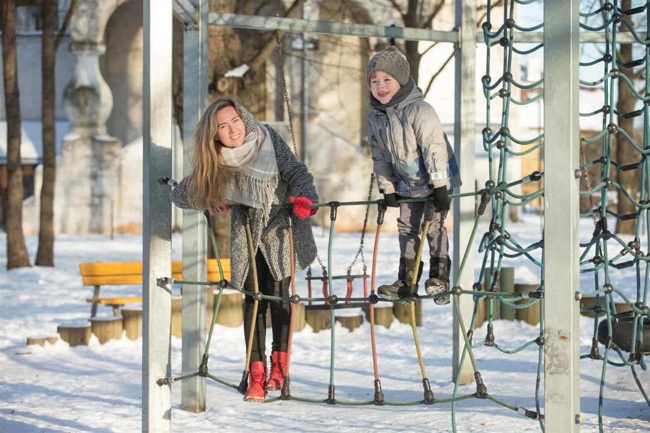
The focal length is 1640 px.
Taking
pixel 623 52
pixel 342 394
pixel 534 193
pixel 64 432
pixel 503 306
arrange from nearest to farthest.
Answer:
pixel 534 193 → pixel 64 432 → pixel 342 394 → pixel 503 306 → pixel 623 52

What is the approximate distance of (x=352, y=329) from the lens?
56.0 ft

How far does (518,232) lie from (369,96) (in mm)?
30097

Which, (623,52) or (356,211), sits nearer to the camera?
(623,52)

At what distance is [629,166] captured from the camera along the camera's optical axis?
10000mm

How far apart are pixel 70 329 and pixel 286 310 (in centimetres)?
701

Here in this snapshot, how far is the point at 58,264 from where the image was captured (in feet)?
93.1

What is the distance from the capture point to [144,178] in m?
8.70

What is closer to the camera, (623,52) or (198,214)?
(198,214)

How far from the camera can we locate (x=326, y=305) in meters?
14.4

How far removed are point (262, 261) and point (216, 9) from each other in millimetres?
10642

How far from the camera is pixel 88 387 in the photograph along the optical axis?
41.7ft

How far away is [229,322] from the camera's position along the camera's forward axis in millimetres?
16703

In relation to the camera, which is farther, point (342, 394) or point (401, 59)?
point (342, 394)

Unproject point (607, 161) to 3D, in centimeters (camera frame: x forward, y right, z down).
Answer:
(962, 165, -32)

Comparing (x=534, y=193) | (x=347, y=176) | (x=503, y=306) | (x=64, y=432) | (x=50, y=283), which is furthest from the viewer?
(x=347, y=176)

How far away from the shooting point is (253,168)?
28.4ft

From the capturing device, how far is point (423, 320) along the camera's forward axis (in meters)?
18.3

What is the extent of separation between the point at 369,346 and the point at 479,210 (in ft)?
27.1

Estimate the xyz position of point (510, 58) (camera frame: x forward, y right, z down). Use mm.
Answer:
(9336, 1051, -897)

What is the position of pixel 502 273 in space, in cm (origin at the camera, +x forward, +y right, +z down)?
(1734, 187, 61)

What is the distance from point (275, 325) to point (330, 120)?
115ft

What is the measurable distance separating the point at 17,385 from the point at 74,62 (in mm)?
34868
